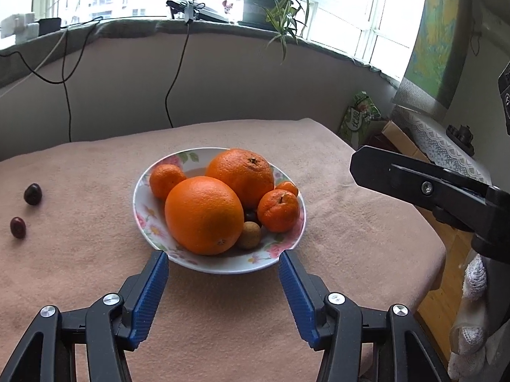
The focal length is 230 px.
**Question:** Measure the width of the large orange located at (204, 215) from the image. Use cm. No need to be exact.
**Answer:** 7 cm

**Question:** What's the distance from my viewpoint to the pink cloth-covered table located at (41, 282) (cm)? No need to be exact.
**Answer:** 16 cm

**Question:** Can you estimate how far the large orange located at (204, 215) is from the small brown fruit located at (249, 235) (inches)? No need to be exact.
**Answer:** 2 in

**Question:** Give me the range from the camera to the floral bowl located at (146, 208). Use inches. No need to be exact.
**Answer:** 9 in

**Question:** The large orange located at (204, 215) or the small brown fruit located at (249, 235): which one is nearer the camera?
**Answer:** the large orange

